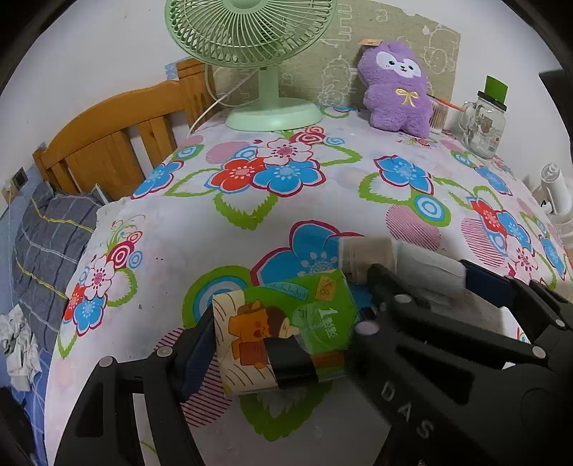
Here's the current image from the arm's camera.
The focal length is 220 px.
distance camera to the spot at (285,198) - 19.1 centimetres
estimated 3D distance, the spot at (285,198) to the spot at (389,96) - 28.6 centimetres
the spot at (389,96) depth (from camera) - 27.6 centimetres
